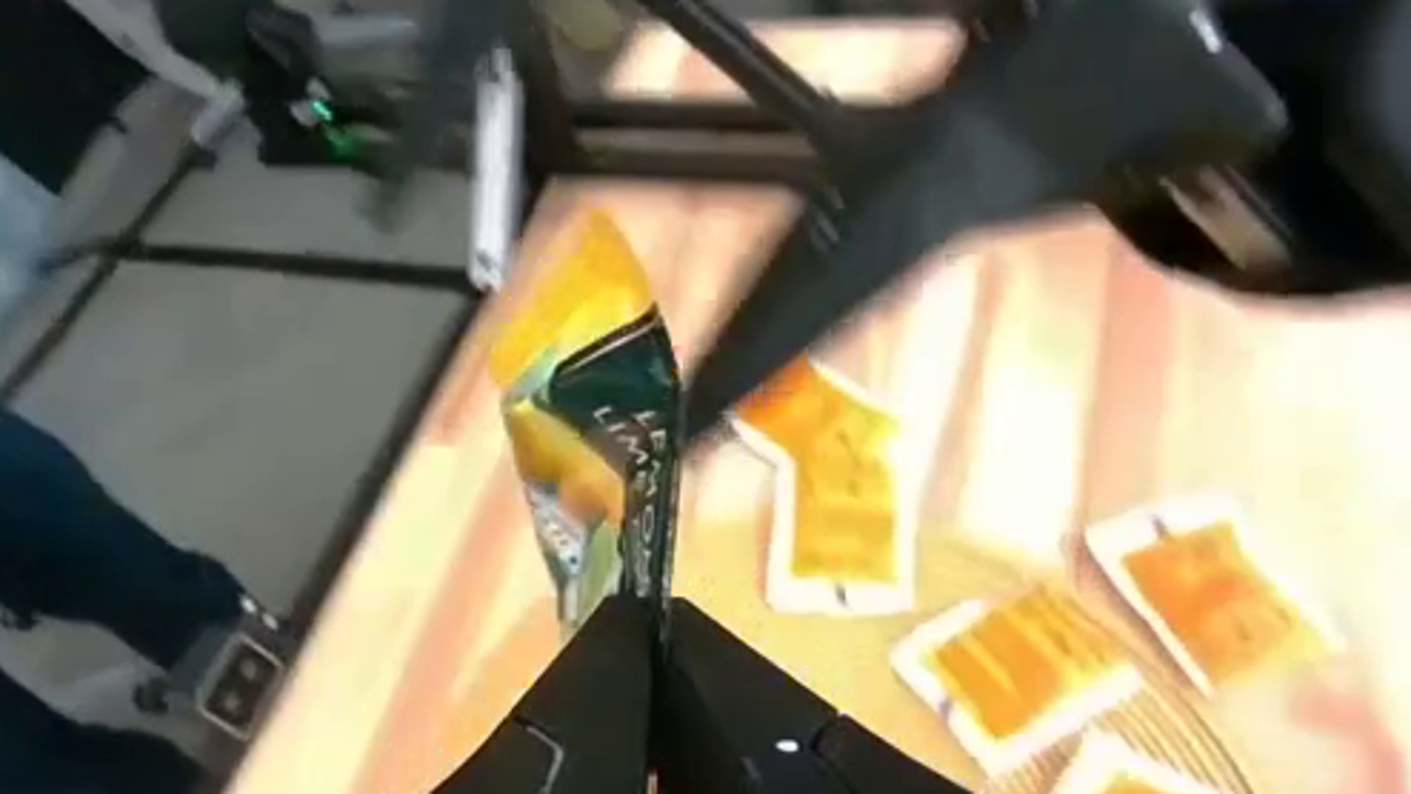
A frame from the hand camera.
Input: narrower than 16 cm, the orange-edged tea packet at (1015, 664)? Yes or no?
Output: yes
